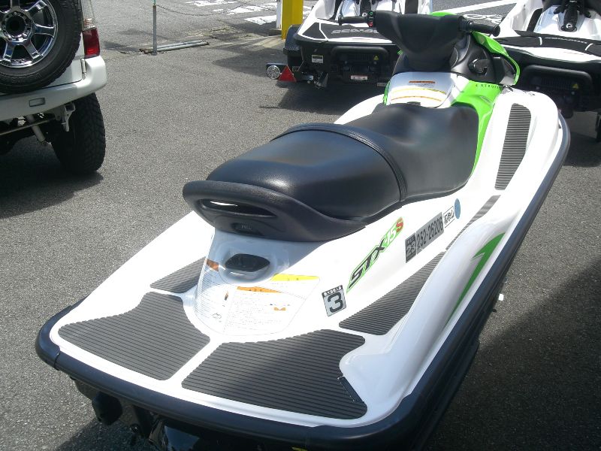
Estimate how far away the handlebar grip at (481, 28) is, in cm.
253.4
